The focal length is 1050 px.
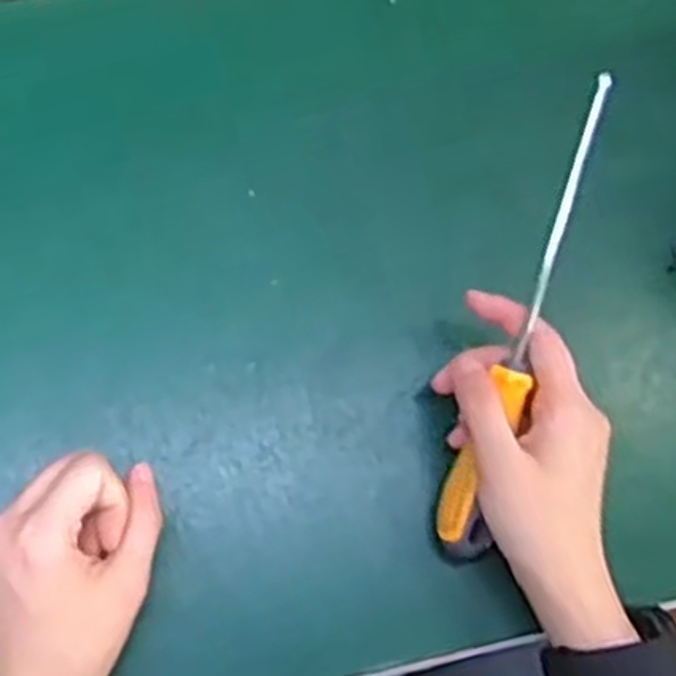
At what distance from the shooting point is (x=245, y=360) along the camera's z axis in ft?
1.803

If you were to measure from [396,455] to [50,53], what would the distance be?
0.920 ft

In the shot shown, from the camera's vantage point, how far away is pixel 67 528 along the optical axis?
17.86 inches

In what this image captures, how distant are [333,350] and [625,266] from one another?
174mm

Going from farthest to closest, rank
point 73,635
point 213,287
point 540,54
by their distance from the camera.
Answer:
point 540,54 > point 213,287 > point 73,635

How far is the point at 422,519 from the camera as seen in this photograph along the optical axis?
1.784 feet

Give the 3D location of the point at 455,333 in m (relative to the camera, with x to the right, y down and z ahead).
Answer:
(0.062, -0.003, 0.576)

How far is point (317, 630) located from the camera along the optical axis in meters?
0.529

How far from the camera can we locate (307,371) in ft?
1.815

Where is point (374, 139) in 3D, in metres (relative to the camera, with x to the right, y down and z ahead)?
(0.020, -0.114, 0.600)

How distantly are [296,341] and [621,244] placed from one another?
192 millimetres

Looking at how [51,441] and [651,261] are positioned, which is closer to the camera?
[51,441]

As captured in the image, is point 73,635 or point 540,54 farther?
point 540,54

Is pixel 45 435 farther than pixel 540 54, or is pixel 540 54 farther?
pixel 540 54

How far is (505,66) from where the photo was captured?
2.029 ft

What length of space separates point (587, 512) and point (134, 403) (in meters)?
0.225

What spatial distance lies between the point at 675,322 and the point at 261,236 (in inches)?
9.07

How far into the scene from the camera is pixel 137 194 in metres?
0.555

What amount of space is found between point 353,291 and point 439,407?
0.253 feet

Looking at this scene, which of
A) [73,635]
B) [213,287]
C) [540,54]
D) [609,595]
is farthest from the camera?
[540,54]

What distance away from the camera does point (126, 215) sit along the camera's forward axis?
553mm

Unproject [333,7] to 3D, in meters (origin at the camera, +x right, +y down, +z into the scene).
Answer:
(-0.003, -0.194, 0.607)

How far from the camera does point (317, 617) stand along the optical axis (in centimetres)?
53.0
